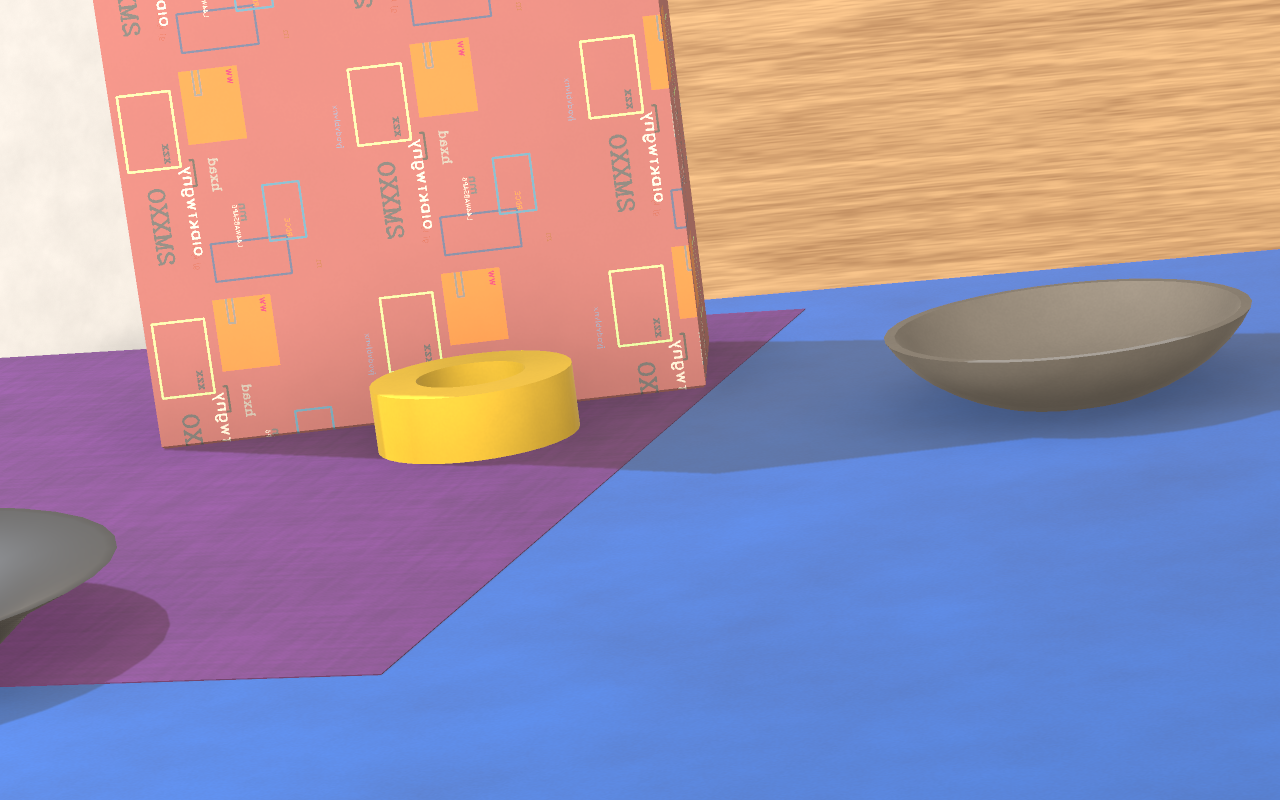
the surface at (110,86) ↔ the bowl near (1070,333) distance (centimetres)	29.0
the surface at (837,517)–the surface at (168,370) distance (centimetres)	26.1
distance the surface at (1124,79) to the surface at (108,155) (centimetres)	254.7
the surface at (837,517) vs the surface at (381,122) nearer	surface at (837,517)
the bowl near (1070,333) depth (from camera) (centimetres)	113.4
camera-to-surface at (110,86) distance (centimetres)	114.8
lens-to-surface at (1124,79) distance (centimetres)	269.2
